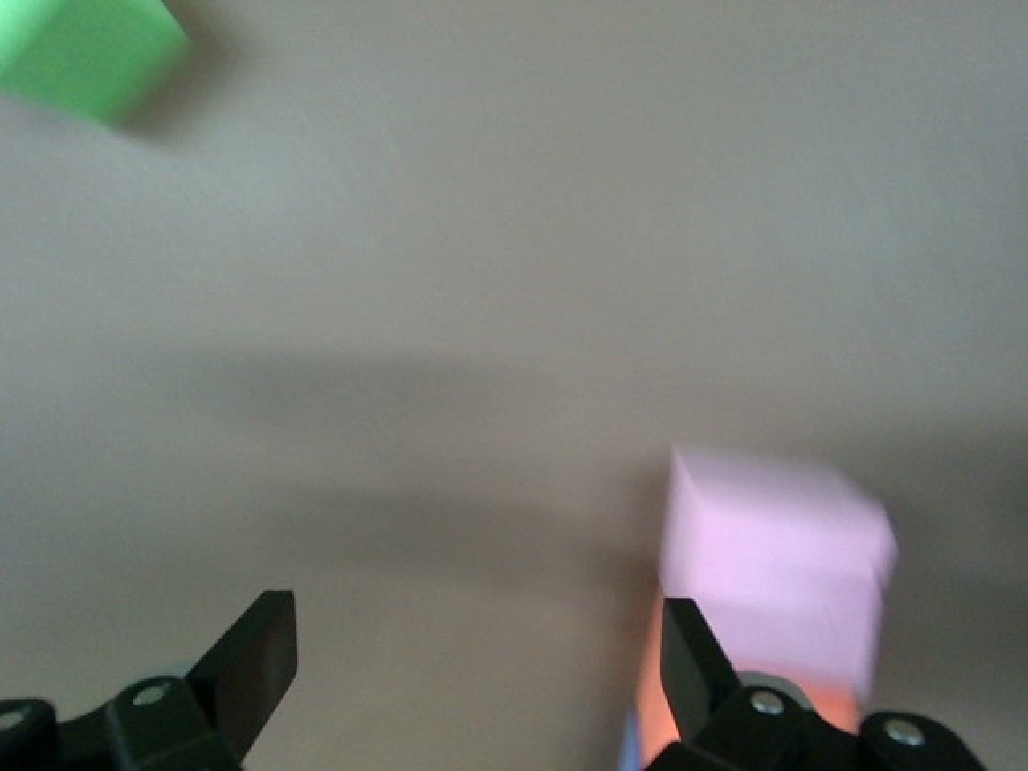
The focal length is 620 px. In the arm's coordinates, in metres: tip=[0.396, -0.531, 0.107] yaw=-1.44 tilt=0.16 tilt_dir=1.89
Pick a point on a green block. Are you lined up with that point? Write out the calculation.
Green block: at (84, 57)
Where the gripper would land: (536, 500)
Gap right in the picture ≈ -0.172 m
Gap up in the picture ≈ 0.188 m
Picture right, in the arm's axes = (cos(yaw), sin(yaw)) = (cos(-1.44), sin(-1.44)) = (0.130, -0.991)
Picture up, in the arm's axes = (-sin(yaw), cos(yaw)) = (0.991, 0.130)
Move = gap right × picture right + gap up × picture up = -0.172 × (0.130, -0.991) + 0.188 × (0.991, 0.130) = (0.164, 0.195) m
Target = tip + move = (0.396, -0.531) + (0.164, 0.195) = (0.560, -0.336) m
Length of the move = √(0.164² + 0.195²) = 0.255 m
Lined up (within 0.02 m)? 0.255 ≥ 0.02, so no
